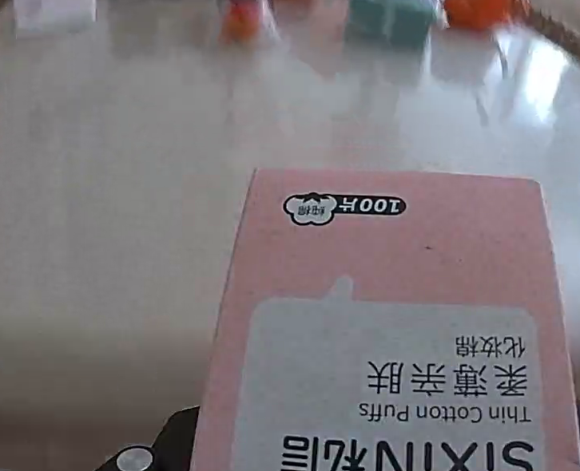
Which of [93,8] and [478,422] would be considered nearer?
[478,422]

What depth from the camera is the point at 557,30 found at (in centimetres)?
103.6

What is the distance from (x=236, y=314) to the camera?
0.279 feet

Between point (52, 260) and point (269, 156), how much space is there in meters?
0.13

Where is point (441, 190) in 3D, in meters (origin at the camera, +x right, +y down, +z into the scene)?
(0.030, -0.009, 0.094)

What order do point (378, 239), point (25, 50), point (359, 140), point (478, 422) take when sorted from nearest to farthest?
1. point (478, 422)
2. point (378, 239)
3. point (359, 140)
4. point (25, 50)

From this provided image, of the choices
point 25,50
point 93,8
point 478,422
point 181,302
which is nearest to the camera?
point 478,422

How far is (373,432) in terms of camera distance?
70 millimetres

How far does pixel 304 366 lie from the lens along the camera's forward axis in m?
0.08

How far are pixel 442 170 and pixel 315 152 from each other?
76 millimetres

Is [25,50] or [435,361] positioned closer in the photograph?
[435,361]

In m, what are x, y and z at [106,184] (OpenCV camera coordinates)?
(-0.098, -0.027, 0.248)

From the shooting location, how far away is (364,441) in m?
0.07

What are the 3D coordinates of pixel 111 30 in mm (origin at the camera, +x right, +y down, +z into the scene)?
(-189, -204, 448)

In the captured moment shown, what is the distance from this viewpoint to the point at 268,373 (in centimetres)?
7.8

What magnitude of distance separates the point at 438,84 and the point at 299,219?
34.6 centimetres

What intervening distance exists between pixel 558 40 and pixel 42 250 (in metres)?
1.24

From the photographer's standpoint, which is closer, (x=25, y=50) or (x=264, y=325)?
(x=264, y=325)

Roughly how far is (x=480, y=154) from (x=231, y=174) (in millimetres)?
162

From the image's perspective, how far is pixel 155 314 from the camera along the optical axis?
185 mm

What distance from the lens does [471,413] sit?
68 mm

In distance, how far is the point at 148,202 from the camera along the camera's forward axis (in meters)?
0.24
